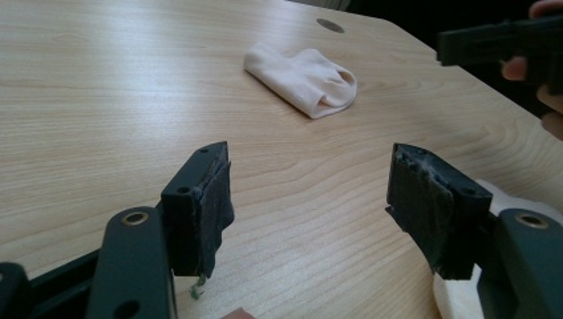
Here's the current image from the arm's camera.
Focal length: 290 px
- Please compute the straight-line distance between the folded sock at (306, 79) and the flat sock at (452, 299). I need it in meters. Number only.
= 0.186
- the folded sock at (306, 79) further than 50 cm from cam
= No.
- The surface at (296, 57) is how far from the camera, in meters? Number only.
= 0.270
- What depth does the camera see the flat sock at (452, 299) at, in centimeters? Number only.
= 13.9
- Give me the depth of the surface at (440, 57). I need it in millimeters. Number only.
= 220
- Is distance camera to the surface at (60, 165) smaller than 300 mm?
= Yes.
